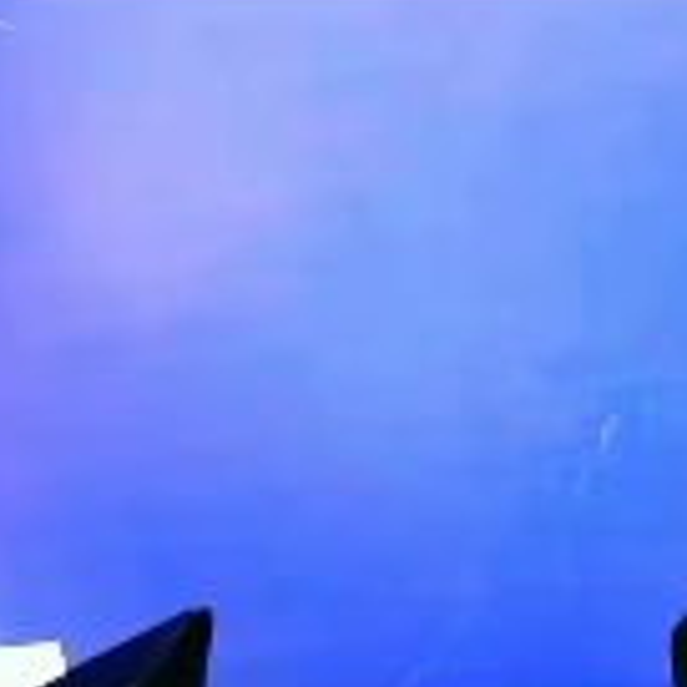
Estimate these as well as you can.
(1) How far is the surface at (98, 270) from me, looking through this camera (metres)? Format: JSON
Solution: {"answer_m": 0.376}
(2) i need the depth for the surface at (356, 265)
[metres] Format: JSON
Solution: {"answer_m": 0.367}
(3) Give an estimate of the distance between the surface at (224, 346) and the surface at (401, 73). [metres] Format: JSON
Solution: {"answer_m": 0.096}
(4) Find the depth of the surface at (189, 179). [metres] Format: JSON
Solution: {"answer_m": 0.367}
(5) Give the depth of the surface at (244, 623) relative to the camera. [metres] Format: JSON
Solution: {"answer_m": 0.395}
(6) I'd like the distance from the camera to the surface at (224, 346). [metres] Format: JSON
Solution: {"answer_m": 0.374}
(7) Estimate depth: the surface at (401, 73). [metres] Format: JSON
Solution: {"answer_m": 0.352}
